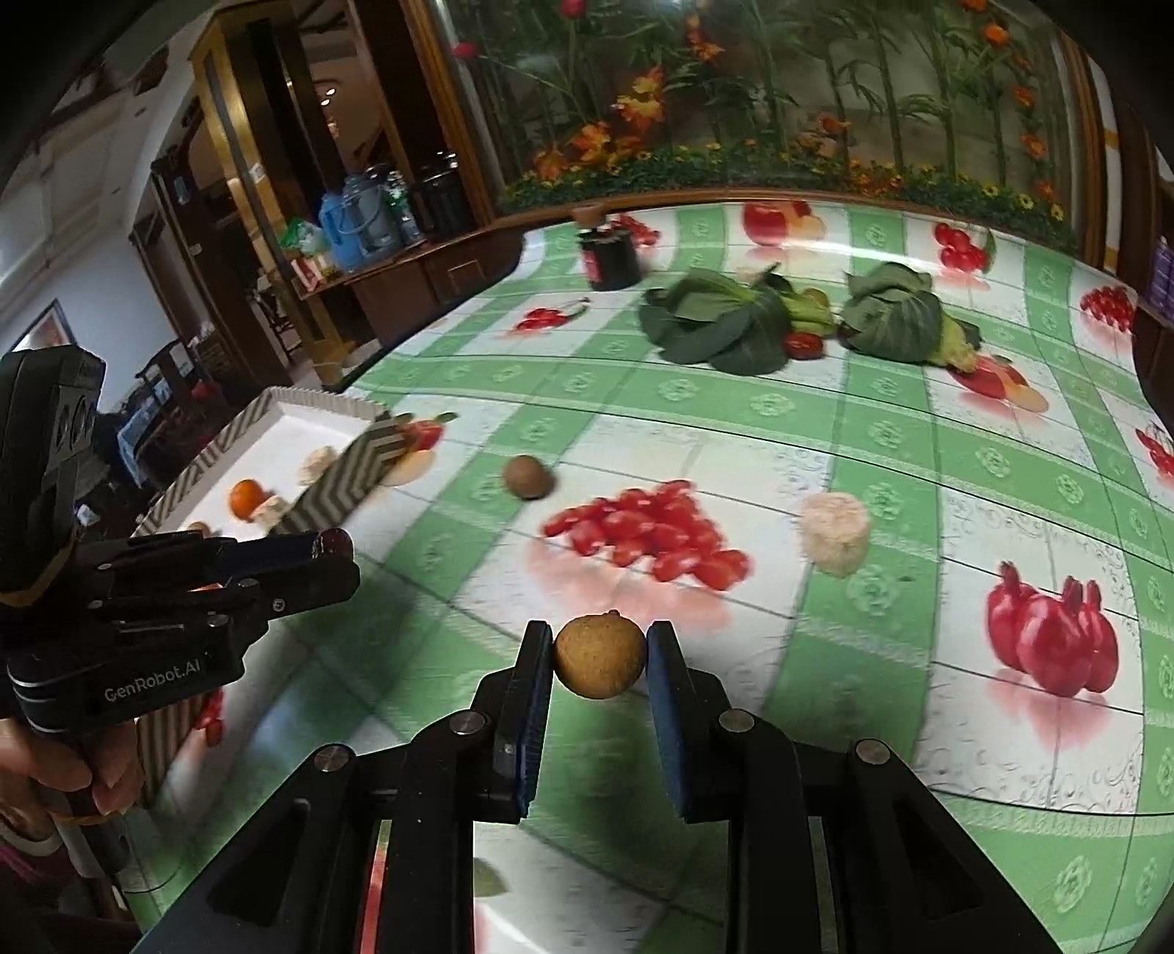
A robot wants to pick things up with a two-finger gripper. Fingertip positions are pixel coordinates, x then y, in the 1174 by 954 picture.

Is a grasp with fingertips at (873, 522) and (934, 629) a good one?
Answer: No

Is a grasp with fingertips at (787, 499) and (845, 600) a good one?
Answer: Yes

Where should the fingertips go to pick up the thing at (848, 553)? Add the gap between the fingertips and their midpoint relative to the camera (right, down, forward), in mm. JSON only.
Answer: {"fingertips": [[773, 525], [888, 559]], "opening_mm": 51, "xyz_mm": [96, 8, 163]}

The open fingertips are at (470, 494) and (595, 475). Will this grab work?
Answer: Yes

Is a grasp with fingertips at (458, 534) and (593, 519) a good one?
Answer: No

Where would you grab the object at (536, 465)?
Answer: [[472, 499], [591, 476]]

